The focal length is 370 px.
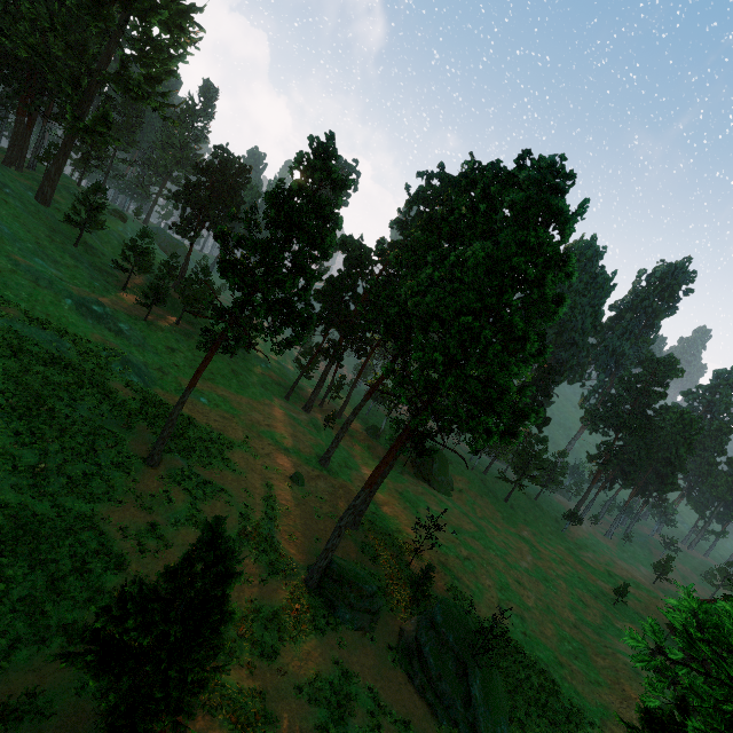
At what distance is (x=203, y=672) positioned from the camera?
10320 millimetres

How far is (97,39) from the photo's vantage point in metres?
60.6

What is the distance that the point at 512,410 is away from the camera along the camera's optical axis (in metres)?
22.2

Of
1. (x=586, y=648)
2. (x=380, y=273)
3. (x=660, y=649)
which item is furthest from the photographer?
(x=380, y=273)

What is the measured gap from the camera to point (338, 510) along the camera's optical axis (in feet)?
118

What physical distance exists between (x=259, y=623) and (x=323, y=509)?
1454cm

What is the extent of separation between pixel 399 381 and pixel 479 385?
4.85 meters

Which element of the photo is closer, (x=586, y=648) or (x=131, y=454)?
(x=131, y=454)

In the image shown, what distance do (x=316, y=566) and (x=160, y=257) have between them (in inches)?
2644

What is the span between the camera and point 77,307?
34.6 meters

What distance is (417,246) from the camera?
55.3 meters

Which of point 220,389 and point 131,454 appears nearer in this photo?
point 131,454

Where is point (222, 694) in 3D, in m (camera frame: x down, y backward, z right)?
(13.93, -15.55, -6.10)

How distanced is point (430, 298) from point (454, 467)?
4990 cm

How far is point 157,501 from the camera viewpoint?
23.2m

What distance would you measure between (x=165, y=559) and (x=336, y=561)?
10729 mm

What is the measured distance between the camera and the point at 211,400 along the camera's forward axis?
39.7 metres

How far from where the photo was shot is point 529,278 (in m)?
18.9

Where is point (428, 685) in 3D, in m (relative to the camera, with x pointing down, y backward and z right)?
(19.00, -21.83, 3.72)

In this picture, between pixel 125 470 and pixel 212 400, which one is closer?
pixel 125 470

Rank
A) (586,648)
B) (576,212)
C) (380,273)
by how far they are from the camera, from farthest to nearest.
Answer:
1. (380,273)
2. (586,648)
3. (576,212)

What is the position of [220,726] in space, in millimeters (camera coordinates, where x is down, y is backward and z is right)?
(14151, -14398, -5737)

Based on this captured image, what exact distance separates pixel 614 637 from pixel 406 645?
32.3 m
